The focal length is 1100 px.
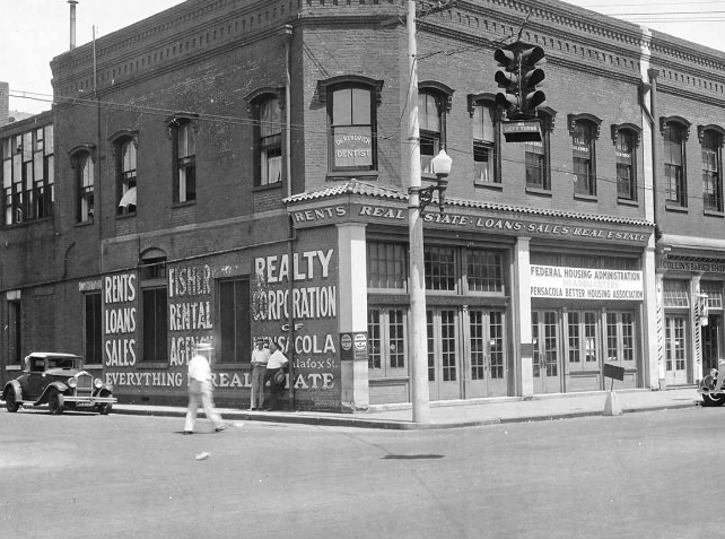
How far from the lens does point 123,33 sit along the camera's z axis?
31935mm

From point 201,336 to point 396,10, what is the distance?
9890mm

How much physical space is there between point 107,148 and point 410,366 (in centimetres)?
1319

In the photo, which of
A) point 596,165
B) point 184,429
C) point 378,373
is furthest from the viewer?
point 596,165

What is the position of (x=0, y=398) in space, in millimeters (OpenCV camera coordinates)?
(-11996, 4255, 37536)

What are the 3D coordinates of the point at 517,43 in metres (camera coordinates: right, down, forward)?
(2.37, -3.45, 16.68)

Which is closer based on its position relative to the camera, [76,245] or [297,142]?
[297,142]

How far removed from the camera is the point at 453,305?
90.9 ft

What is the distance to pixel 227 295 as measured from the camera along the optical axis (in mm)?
28681

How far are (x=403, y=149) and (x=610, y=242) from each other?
8399 mm

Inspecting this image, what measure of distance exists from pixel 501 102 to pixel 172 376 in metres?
16.6

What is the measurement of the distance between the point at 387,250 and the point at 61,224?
1339 centimetres

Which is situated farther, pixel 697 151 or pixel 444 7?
pixel 697 151

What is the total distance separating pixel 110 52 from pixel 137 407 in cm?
1052

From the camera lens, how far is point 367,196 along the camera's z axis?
82.9 feet

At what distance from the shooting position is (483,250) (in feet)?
93.8

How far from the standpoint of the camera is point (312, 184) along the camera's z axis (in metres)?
25.8

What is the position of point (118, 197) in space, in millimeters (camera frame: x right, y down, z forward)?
(-7133, -2122, 32621)

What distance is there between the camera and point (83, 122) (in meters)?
34.2

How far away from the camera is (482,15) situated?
28.2 metres

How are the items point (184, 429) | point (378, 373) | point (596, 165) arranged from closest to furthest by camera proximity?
1. point (184, 429)
2. point (378, 373)
3. point (596, 165)

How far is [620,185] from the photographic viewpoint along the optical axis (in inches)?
1269
